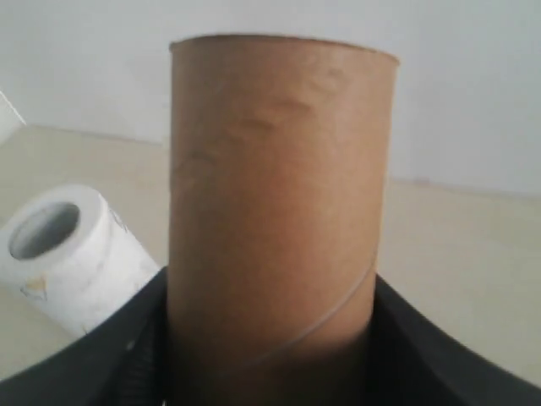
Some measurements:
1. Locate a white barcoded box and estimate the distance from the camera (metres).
This photo doesn't show any white barcoded box.
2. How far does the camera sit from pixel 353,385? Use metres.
around 0.092 metres
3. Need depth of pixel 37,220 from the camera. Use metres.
around 0.291 metres
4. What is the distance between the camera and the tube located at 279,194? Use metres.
around 0.073 metres
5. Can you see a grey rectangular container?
no
